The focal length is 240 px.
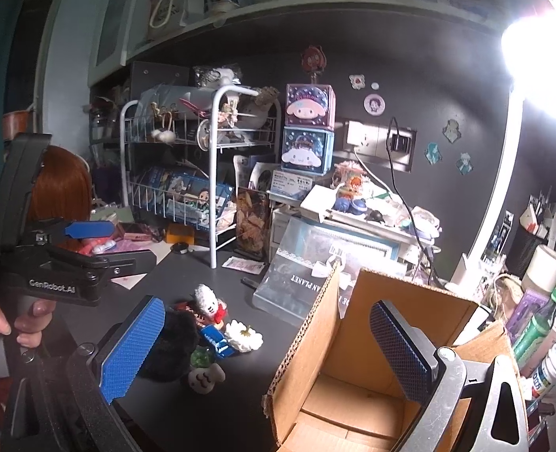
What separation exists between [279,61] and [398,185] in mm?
443

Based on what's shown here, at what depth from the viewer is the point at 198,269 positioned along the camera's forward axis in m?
0.50

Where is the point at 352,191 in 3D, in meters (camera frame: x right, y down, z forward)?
(0.148, -0.067, 0.463)

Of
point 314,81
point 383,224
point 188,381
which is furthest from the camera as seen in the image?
point 314,81

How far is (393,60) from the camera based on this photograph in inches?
16.64

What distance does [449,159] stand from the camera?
0.44 meters

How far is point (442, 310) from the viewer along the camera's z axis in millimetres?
193

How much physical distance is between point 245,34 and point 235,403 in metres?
0.67

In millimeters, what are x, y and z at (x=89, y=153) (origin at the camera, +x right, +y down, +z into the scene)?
(-666, -263, 646)

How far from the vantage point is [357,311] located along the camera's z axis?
0.24 m

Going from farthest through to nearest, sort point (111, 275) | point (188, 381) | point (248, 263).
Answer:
point (248, 263), point (188, 381), point (111, 275)

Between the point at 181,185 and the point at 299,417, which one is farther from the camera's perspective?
the point at 181,185

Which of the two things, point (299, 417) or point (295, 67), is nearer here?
point (299, 417)

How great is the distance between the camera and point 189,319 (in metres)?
0.30

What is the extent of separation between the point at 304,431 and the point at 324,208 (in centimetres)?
34.3

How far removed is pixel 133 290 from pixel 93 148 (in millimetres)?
592

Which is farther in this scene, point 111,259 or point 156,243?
point 156,243

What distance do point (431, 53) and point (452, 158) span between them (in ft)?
0.83

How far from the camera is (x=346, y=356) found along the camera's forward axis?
0.26 m

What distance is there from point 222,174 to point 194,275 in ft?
0.95

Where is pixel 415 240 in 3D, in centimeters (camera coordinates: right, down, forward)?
(23.1, 2.3, 36.1)

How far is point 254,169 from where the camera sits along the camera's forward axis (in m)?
0.52

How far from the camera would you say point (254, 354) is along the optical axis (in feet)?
1.04
